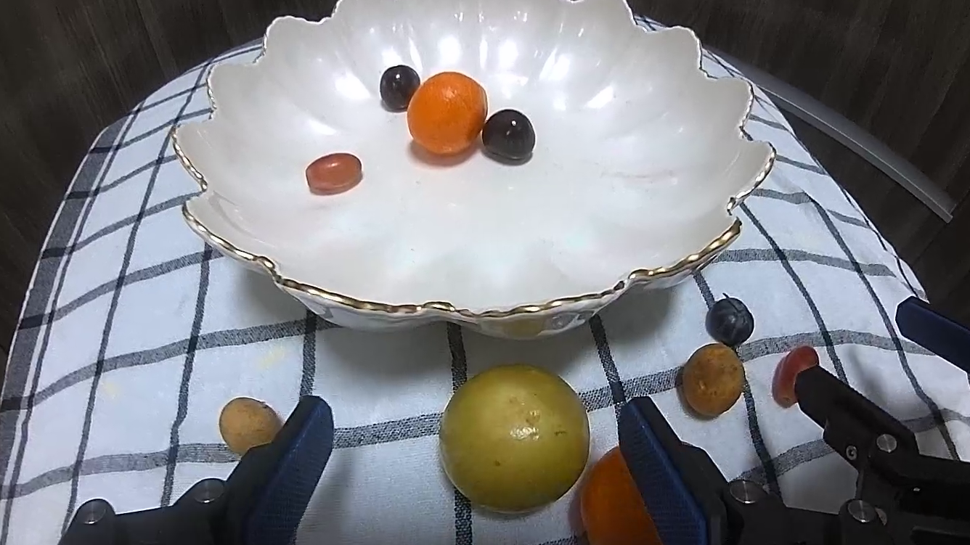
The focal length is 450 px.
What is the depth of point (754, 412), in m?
0.15
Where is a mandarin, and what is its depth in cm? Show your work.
Position in the image: (449, 106)
Endpoints: (412, 96), (481, 130)
Size in pixels = √((481 − 412)² + (130 − 96)²) = 77 px
Real size ≈ 3.9 cm
Distance = focal length × real size ÷ size in pixels = 450 × 3.9 ÷ 77 = 22.8 cm
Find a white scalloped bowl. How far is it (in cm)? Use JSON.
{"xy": [634, 178], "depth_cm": 22.4}
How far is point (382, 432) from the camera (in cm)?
15.7
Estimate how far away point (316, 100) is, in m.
0.25
